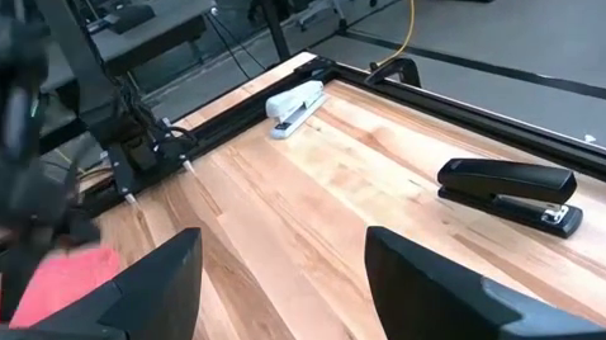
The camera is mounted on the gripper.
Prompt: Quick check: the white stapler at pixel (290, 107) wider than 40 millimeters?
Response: yes

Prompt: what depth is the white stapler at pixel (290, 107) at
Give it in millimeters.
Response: 664 millimeters

